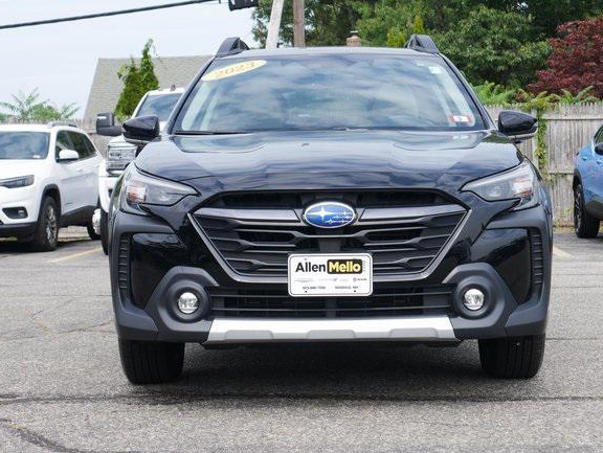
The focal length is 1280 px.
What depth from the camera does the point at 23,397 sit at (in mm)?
6033

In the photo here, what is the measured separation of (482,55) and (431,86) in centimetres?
3832

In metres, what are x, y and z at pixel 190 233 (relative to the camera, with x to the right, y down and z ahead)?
(-0.48, 0.03, 5.57)

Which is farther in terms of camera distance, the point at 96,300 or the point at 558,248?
the point at 558,248

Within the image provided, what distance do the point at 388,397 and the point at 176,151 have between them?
1.53 metres

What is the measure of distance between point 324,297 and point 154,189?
3.00 feet

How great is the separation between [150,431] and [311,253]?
1.01 meters

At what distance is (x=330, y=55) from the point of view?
24.2 ft

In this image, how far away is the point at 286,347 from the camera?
5.67 meters

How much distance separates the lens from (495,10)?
4576 centimetres

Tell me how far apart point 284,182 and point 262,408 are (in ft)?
3.27

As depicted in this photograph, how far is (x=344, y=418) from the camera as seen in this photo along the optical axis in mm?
5397

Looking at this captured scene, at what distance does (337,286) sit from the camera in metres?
5.48

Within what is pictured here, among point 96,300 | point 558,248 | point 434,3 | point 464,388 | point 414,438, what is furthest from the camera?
point 434,3

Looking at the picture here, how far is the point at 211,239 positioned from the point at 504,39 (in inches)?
1612

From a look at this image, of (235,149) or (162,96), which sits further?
(162,96)

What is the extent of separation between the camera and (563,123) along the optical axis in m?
21.7

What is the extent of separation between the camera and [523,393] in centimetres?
592

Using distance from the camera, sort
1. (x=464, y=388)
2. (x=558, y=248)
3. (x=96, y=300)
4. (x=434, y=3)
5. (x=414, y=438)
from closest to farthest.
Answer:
(x=414, y=438) < (x=464, y=388) < (x=96, y=300) < (x=558, y=248) < (x=434, y=3)

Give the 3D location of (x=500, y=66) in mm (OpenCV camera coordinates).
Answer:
(7000, -5622, 45044)

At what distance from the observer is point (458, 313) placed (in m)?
5.55

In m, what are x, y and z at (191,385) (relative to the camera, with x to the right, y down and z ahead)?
(-0.54, 0.77, 6.23)

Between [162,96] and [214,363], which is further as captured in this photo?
[162,96]
